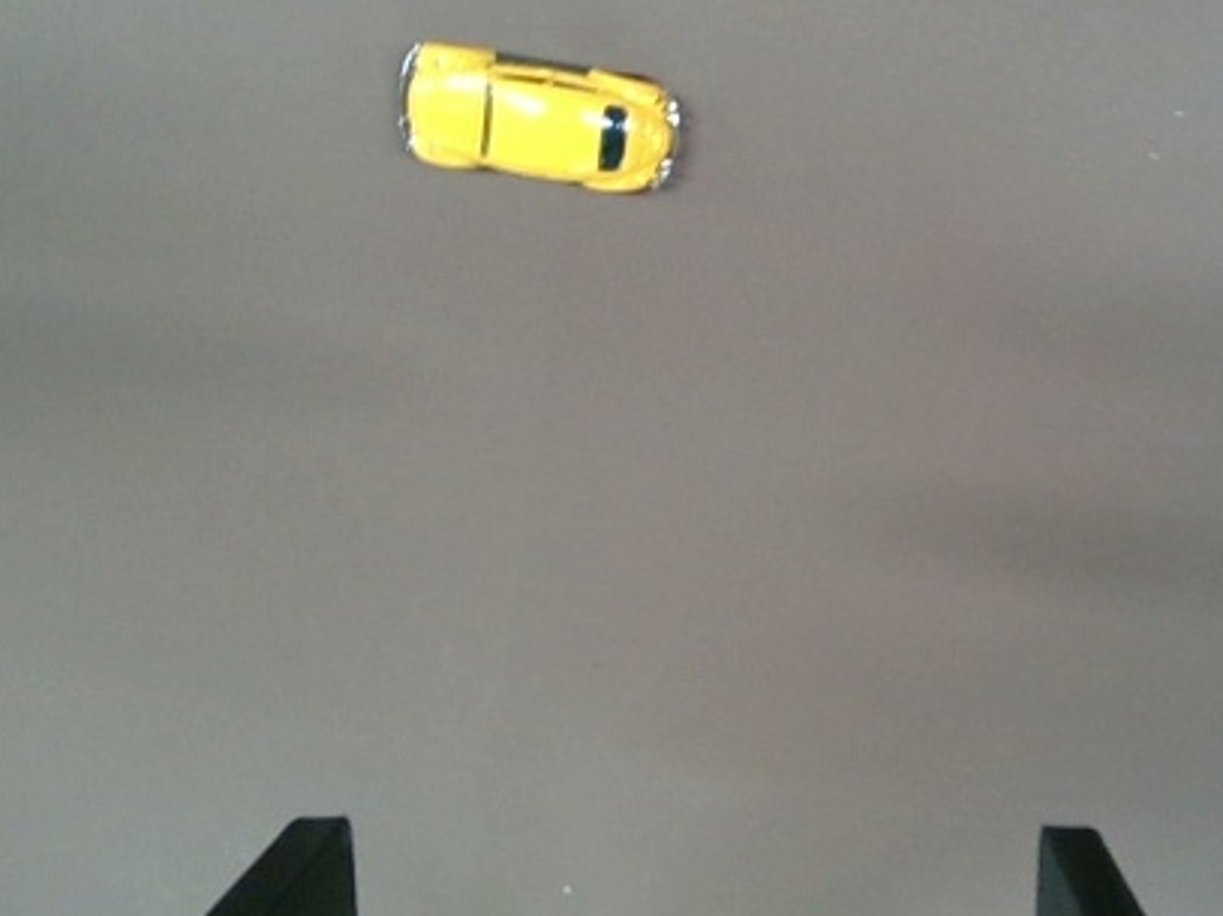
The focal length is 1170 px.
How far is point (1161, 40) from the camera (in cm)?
46.3
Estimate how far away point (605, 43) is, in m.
0.471
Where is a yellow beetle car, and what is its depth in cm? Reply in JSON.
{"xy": [551, 121], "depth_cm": 44.9}
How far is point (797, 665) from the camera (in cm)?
56.8
